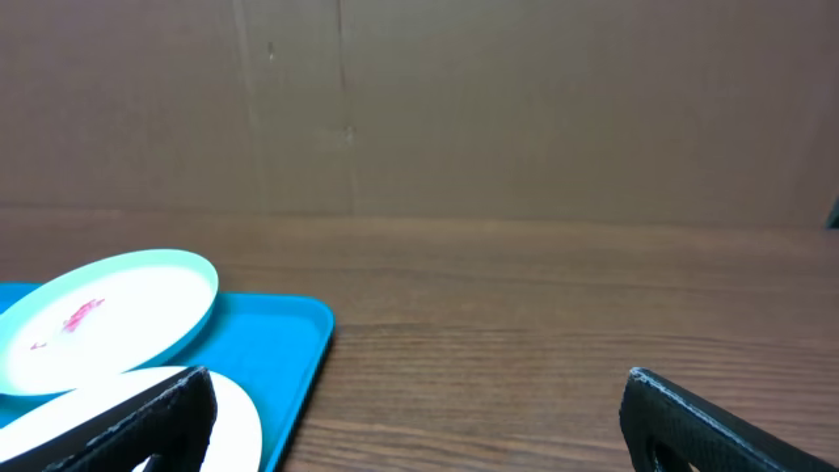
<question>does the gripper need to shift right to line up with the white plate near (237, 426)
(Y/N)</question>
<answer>N</answer>
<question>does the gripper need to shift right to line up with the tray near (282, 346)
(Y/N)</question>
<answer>N</answer>
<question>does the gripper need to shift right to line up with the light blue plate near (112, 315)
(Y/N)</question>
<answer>N</answer>
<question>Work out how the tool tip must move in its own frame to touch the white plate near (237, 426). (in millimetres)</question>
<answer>It's 119mm to the left, 162mm down and 130mm forward.</answer>
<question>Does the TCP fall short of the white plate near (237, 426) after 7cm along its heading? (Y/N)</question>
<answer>Y</answer>
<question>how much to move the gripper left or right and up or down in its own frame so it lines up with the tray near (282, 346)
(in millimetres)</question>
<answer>The alignment correction needed for the tray near (282, 346) in the tool frame is 119mm to the left and 174mm down.</answer>
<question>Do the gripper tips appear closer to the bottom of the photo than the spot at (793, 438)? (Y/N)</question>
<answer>N.</answer>
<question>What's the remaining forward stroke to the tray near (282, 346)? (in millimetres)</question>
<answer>Approx. 227mm.</answer>
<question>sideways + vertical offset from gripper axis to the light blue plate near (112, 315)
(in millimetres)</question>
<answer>Move 292mm to the left and 166mm down.</answer>
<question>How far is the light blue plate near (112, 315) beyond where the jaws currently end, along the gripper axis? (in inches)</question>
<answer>Around 10.2in to go.</answer>
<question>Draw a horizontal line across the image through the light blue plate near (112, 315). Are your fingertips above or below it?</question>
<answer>In the image, the fingertips are below the light blue plate near (112, 315).</answer>
